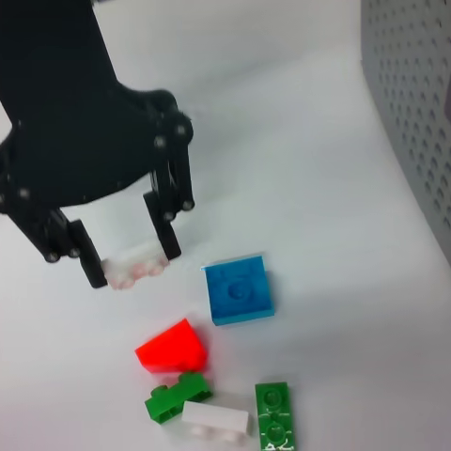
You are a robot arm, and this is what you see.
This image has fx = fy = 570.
**Question:** What should the robot do to move the white block at (223, 423) to where the red block at (177, 349) is? Give the distances along the camera's left/right, up/down and forward/back.
[A] 2.2 centimeters right, 2.9 centimeters up and 2.2 centimeters forward [B] 2.2 centimeters left, 2.9 centimeters up and 2.2 centimeters forward [C] 2.2 centimeters left, 2.9 centimeters down and 2.2 centimeters forward [D] 2.2 centimeters right, 2.9 centimeters down and 2.2 centimeters forward
**Answer:** [B]

**Question:** Does the red block at (177, 349) have a width smaller than 0.9 centimeters?
[A] Yes [B] No
**Answer:** [B]

